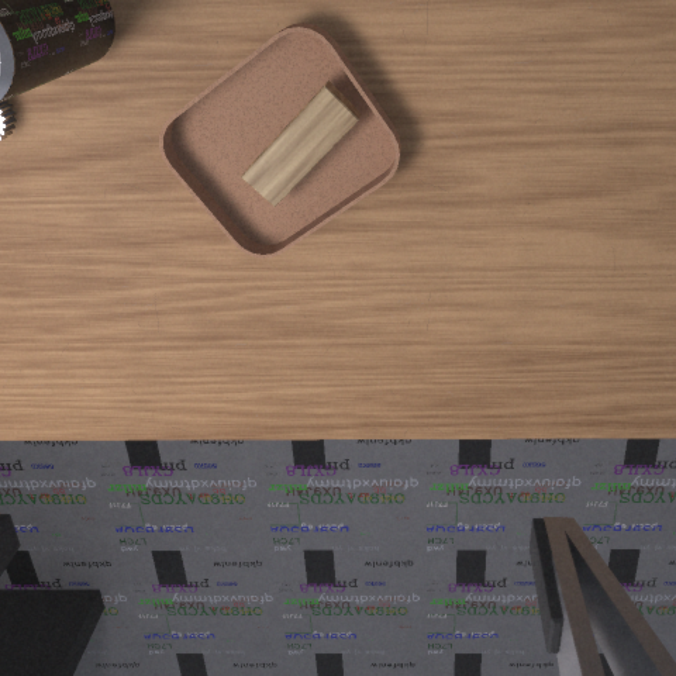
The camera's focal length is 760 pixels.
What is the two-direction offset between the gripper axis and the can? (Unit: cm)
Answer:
16.1 left, 1.8 up
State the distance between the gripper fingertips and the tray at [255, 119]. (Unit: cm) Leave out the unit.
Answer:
41.8
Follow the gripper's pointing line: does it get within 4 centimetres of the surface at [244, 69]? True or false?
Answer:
False
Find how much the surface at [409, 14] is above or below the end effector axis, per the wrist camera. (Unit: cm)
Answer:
2.0 up
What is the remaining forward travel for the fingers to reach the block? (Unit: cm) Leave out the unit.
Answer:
38.8
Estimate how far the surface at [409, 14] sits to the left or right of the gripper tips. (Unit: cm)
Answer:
1.1 right
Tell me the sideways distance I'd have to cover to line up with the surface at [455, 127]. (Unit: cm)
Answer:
4.0 right
